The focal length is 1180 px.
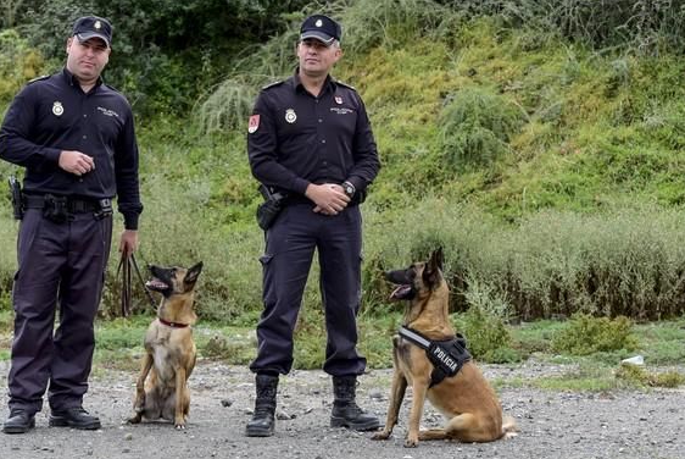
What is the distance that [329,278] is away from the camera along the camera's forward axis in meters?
6.76

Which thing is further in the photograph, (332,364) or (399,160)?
(399,160)

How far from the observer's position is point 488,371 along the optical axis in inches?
366

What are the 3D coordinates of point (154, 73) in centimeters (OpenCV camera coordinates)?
(-302, -249, 1889)

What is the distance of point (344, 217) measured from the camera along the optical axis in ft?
22.1

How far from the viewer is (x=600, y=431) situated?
6.76 m

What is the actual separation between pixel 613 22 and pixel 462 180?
11.8 feet

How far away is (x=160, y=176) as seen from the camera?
1680 cm

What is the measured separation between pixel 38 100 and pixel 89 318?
1266mm

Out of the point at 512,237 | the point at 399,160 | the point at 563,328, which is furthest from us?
the point at 399,160

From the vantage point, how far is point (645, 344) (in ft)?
32.8

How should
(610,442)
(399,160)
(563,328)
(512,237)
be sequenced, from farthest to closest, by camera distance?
1. (399,160)
2. (512,237)
3. (563,328)
4. (610,442)

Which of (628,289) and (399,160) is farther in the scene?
(399,160)

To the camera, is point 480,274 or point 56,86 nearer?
point 56,86

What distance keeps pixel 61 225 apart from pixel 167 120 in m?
12.2

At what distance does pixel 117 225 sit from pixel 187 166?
15.0 feet

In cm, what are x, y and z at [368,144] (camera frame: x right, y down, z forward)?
(15, -50, 689)

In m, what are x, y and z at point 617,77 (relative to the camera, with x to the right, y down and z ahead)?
(3.83, -2.12, 16.38)

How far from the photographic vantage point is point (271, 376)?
21.9ft

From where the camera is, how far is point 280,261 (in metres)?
6.65

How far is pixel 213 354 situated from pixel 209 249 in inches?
102

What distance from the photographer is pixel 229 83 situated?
1835cm

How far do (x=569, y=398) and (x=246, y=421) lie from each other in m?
2.22
